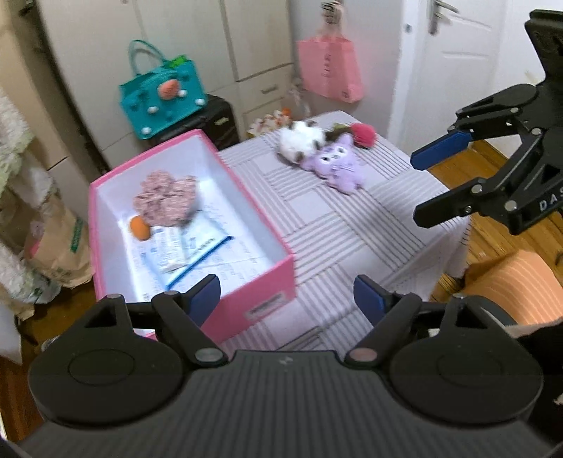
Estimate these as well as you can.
In three-dimensional space, how far apart are the blue-edged packet @ (189, 250) and the paper bag @ (59, 242), in millimetres?
844 mm.
Tell me the distance from the camera to the paper bag @ (59, 242). [millimetres]
745 mm.
Estimate the camera's range to the teal bag @ (162, 95). [millimetres]
729 mm.
camera to the pink scrunchie @ (165, 198) distance pls
[millimetres]
339 mm.
